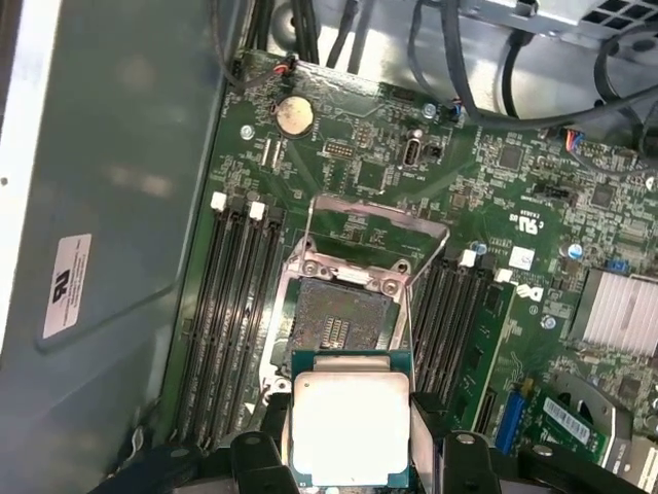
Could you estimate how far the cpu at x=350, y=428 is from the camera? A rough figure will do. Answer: 149 mm
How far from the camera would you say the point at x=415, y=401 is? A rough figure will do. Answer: 144 mm
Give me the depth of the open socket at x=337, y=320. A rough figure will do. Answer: 234 mm
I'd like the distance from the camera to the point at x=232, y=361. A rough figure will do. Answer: 238 mm
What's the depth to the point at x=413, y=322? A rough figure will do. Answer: 238 mm
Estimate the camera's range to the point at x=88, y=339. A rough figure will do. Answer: 144 mm
